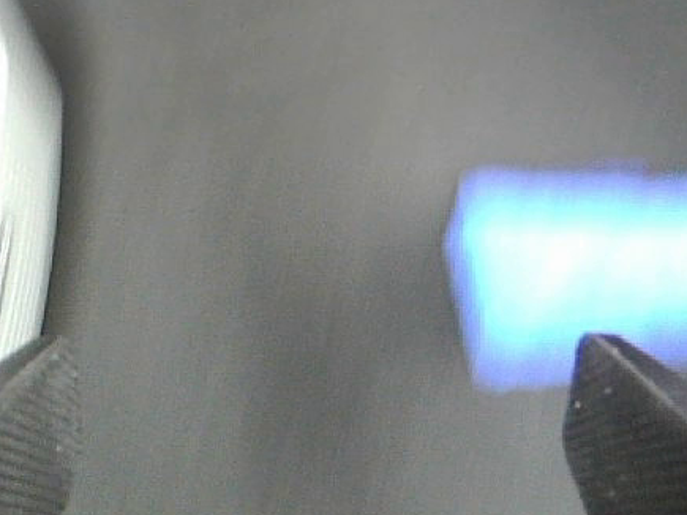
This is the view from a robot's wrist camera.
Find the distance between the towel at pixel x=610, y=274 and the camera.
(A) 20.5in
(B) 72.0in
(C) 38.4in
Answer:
(A) 20.5in
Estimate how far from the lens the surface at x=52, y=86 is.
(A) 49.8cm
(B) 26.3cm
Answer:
(A) 49.8cm
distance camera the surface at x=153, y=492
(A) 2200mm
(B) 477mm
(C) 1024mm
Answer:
(B) 477mm
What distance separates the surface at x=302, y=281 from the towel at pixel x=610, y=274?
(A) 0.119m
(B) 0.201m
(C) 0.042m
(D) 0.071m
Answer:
(B) 0.201m
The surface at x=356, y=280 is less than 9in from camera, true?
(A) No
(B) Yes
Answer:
(A) No
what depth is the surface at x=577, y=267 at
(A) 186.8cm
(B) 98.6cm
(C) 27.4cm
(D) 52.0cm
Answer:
(D) 52.0cm
